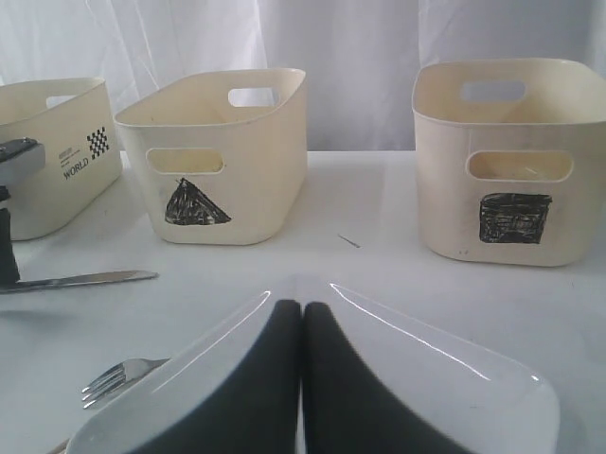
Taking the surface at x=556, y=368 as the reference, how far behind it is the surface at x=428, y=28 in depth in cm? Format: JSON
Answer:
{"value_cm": 34.3}
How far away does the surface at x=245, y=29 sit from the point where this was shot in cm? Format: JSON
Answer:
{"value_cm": 76.7}
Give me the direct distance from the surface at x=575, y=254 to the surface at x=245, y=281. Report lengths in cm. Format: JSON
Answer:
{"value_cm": 32.4}
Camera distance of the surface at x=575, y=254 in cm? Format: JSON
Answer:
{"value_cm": 45.1}
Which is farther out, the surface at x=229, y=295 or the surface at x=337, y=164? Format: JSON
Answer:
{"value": "surface at x=337, y=164"}
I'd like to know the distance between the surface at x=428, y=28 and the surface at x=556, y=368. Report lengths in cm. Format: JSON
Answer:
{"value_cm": 51.7}
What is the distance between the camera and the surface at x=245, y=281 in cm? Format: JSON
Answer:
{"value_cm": 48.7}
